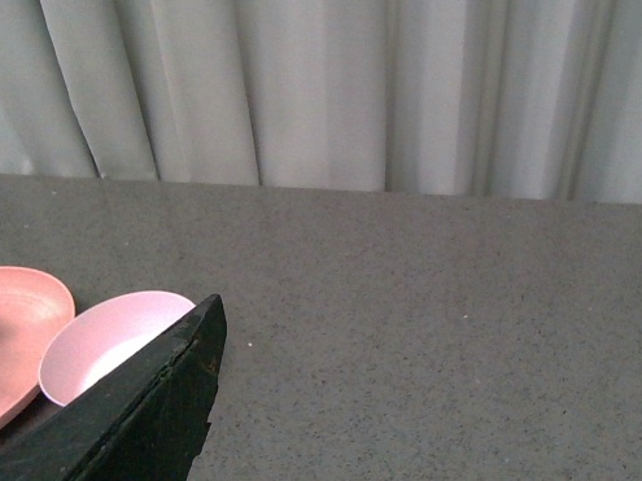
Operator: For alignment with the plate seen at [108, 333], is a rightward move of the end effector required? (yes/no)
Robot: No.
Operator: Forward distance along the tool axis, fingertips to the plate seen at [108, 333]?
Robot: 25.2 centimeters.
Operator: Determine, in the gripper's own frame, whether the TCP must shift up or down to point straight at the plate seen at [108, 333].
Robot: Down.
